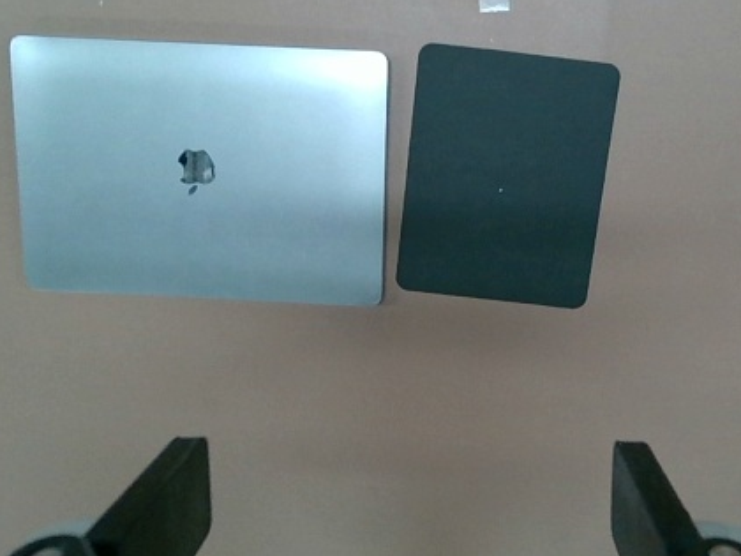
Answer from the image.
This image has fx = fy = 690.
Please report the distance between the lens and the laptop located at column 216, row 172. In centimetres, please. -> Its depth is about 55.5 cm.
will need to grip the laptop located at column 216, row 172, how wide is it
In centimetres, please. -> I'd estimate 20.8 cm.
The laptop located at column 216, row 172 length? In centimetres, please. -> close to 30.2 cm
